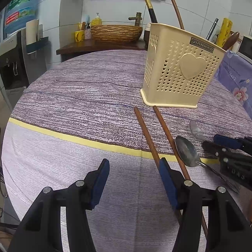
Q: what's the real distance the cream perforated utensil holder near (178, 73) to the woven basket near (114, 33)
A: 65.0 centimeters
Q: What's the depth to the woven basket near (114, 33)?
A: 57.1 centimeters
Q: Determine whether pixel (119, 179) is located at a distance greater than 20 centimeters from the camera. (yes/no)
A: no
Q: Between pixel (193, 116) and the cream perforated utensil holder near (178, 73), which is nearer the lens?
A: the cream perforated utensil holder near (178, 73)
